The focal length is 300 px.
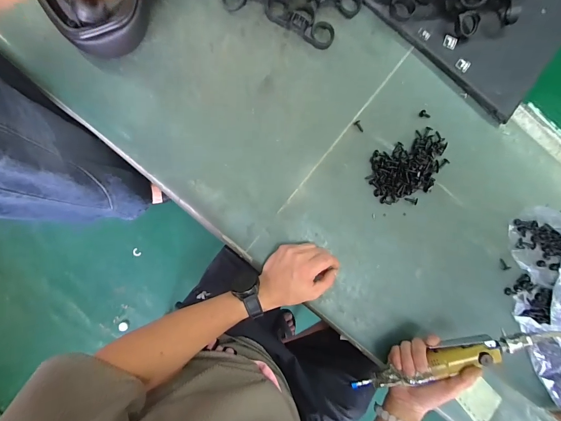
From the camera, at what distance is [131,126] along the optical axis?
1.571 feet

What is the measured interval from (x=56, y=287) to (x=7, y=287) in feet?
0.562

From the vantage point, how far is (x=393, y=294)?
0.526 meters

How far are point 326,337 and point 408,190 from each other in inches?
13.83

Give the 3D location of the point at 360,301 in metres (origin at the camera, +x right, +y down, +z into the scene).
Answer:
(0.137, 0.155, 0.516)

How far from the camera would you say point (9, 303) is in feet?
3.518

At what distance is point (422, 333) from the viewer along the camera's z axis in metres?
0.516

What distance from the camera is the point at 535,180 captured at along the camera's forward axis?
0.550 m

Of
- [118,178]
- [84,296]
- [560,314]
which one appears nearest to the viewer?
[560,314]

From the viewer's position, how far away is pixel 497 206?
1.779 feet

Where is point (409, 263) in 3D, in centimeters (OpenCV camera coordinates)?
(22.8, 9.3, 53.3)

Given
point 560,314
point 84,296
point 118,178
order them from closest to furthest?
point 560,314 < point 118,178 < point 84,296

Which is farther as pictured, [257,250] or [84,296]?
[84,296]

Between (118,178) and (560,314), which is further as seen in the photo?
(118,178)

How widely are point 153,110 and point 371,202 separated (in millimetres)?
391

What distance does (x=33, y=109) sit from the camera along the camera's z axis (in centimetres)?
48.2

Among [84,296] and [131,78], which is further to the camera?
[84,296]

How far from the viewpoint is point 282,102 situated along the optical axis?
0.510m

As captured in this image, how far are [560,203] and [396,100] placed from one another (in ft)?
1.217

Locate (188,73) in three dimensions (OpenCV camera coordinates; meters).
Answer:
(-0.151, -0.226, 0.497)

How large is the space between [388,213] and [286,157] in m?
0.201

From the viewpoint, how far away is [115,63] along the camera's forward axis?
1.569ft

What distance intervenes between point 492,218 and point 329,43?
0.423 m
